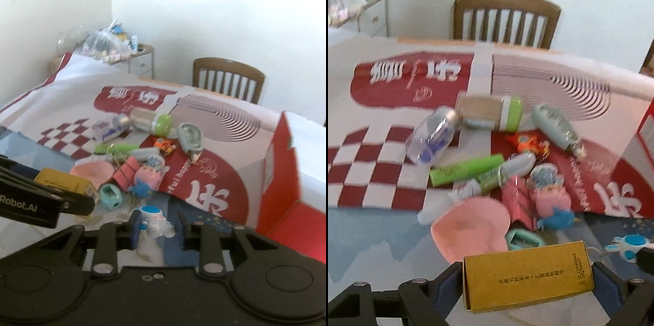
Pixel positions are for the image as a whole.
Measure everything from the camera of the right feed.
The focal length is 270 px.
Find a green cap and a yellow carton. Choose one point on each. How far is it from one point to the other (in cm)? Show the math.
Green cap: pixel (514, 114), depth ≈ 31.4 cm
Yellow carton: pixel (527, 283), depth ≈ 13.2 cm
Gap across the image ≈ 14.9 cm
Depth gap = 31.4 − 13.2 = 18.2 cm
Total distance = √(gap across the image² + depth gap²) = √(14.9² + 18.2²) = 23.5 cm
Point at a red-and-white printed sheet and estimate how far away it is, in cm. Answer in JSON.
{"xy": [352, 158], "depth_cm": 26.8}
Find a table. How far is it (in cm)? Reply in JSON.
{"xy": [334, 251], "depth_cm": 20.5}
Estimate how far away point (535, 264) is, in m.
0.137
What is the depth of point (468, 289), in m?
0.126
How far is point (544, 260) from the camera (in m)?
0.139
